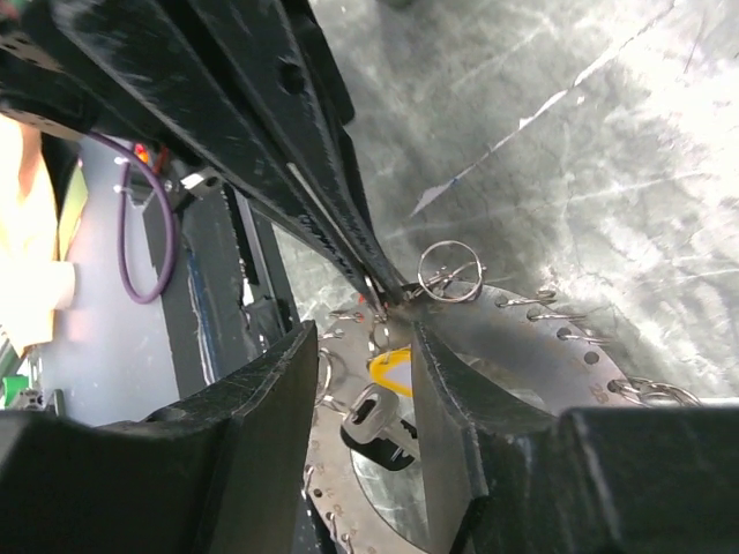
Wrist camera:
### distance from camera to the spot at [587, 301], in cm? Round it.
approx. 17cm

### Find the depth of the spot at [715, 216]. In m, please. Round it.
approx. 0.15m

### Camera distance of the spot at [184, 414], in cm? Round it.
approx. 7cm

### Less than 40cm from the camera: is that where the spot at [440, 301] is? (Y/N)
Y

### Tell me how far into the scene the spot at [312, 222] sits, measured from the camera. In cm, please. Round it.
approx. 15cm

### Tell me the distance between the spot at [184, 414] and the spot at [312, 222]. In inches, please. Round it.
approx. 3in

